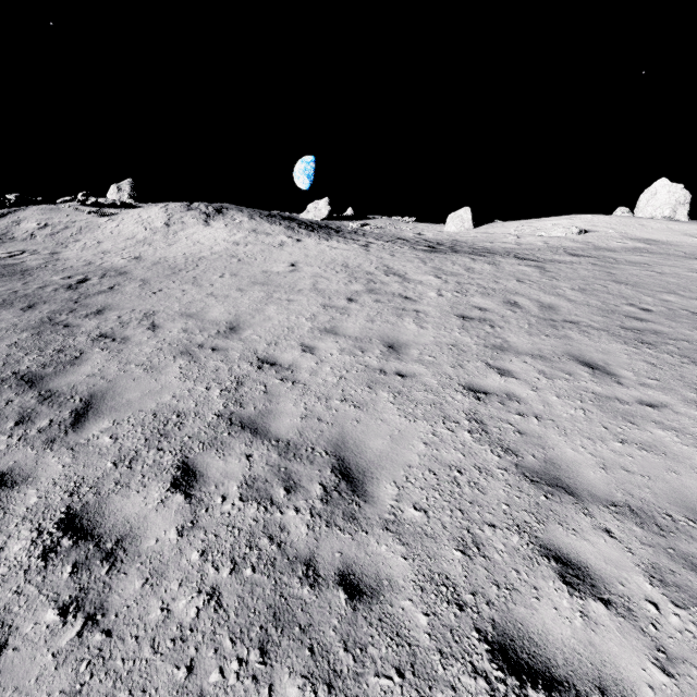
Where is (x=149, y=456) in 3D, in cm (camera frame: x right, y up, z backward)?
(-254, -138, -445)

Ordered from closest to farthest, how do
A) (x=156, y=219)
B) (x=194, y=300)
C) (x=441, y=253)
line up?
1. (x=194, y=300)
2. (x=441, y=253)
3. (x=156, y=219)

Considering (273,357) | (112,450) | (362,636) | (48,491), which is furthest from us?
(273,357)

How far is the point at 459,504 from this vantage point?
3.92 metres

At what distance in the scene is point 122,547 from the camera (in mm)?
3299

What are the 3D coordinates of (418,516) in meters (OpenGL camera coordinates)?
(0.76, -1.82, -3.77)

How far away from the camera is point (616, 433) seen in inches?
202

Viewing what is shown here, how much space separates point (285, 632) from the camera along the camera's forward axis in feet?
8.91

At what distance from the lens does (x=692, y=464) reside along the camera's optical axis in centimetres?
455

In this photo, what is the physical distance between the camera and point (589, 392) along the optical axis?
6.21 metres

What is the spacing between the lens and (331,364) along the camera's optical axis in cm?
717

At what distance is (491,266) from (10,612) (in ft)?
58.8

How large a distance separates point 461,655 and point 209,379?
538 centimetres

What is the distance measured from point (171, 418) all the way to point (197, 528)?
7.18 feet

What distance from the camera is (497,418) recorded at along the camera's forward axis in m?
5.48

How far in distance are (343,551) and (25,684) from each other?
2383 mm

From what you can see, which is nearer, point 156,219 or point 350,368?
point 350,368

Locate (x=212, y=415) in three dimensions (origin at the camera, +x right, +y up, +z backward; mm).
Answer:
(-2085, -1030, -5359)

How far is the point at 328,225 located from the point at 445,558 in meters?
33.8

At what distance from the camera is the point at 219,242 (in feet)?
73.4

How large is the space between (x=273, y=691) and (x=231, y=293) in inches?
438

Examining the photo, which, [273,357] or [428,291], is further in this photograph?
[428,291]

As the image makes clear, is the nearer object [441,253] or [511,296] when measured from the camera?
[511,296]
